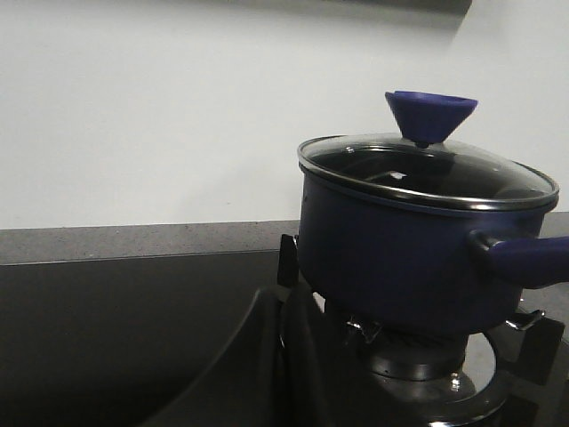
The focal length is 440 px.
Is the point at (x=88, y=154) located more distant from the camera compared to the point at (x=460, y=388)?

Yes.

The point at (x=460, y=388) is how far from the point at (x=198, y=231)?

33.3 cm.

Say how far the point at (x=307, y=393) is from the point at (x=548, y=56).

69.5 cm.

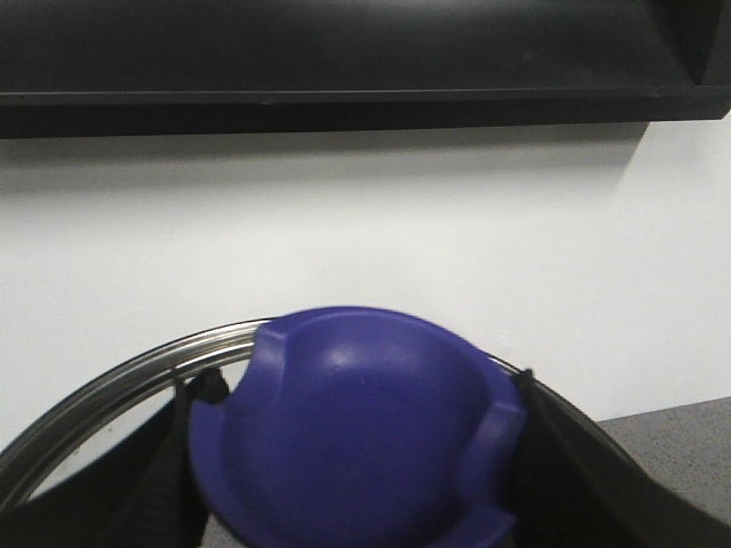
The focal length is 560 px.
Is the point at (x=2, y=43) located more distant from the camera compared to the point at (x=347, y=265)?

No.

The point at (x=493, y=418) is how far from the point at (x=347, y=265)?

32.5 cm.

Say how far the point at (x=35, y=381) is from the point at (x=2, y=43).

21.9 cm.

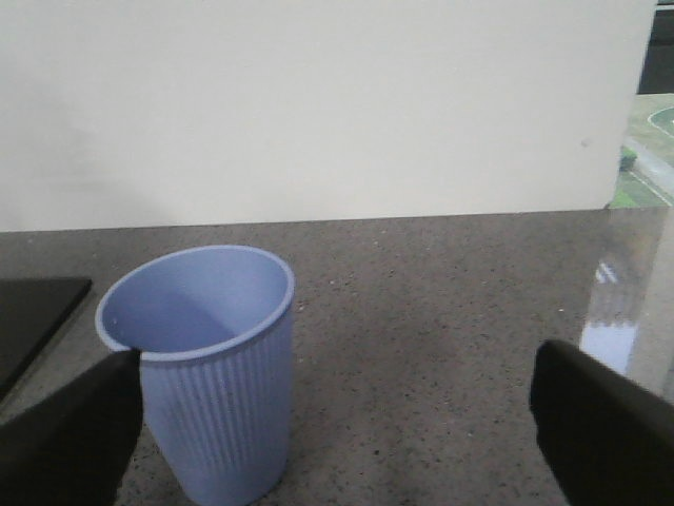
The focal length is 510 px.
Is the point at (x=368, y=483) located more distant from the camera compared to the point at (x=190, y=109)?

No.

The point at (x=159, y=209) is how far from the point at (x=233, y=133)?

11.3 cm.

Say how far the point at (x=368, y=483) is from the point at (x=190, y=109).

35.3 cm.

